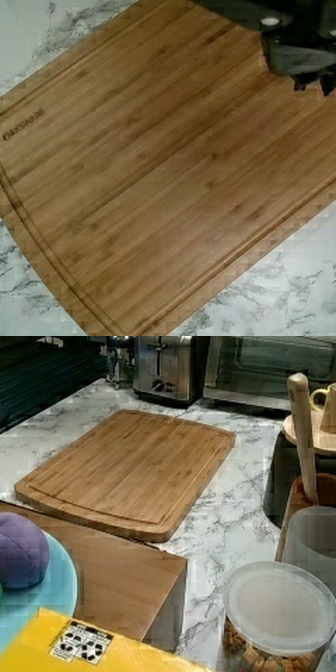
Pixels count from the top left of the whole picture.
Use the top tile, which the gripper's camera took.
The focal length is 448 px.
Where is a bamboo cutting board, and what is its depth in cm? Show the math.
Pixel: (176, 163)
Opposite edges: (105, 25), (278, 242)
Apparent size = sqrt((278 - 105)^2 + (242 - 25)^2) = 278 px
Actual size: about 29.2 cm
Distance = focal length * actual size / apparent size = 448 * 29.2 / 278 = 47.1 cm
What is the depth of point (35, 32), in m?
0.496
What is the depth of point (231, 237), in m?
0.438
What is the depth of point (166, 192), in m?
0.446
